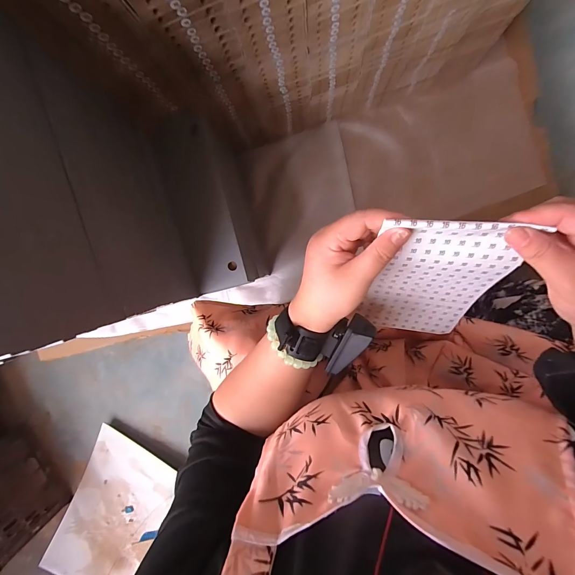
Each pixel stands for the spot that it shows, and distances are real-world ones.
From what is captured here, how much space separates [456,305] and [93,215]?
384 millimetres

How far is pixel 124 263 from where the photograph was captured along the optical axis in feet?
1.09

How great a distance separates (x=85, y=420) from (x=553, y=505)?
1098 mm

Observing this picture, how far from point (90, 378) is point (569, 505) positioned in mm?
1033

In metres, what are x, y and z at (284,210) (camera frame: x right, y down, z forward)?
(-0.006, -0.166, 0.680)

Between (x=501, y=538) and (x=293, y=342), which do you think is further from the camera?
(x=293, y=342)

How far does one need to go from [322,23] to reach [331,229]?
301 mm

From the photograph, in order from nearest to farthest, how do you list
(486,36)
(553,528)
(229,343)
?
(553,528)
(229,343)
(486,36)

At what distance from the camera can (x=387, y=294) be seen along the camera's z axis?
1.138 ft

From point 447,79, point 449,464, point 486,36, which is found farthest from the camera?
point 447,79

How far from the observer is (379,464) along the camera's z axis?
0.23 metres

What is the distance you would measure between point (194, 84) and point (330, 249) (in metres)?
0.32

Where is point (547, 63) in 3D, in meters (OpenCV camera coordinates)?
(0.604, -0.521, 0.732)

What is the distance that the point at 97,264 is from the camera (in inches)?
11.49

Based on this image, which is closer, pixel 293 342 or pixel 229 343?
pixel 293 342

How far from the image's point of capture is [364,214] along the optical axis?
250mm

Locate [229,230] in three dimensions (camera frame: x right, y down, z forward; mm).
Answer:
(-87, -86, 475)

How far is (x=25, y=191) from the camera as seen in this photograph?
23.6cm

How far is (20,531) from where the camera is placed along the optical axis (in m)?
0.86

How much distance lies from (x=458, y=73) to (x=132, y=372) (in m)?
1.06

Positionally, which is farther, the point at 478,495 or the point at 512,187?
the point at 512,187

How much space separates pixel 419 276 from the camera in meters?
0.31

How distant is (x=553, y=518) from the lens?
0.19m
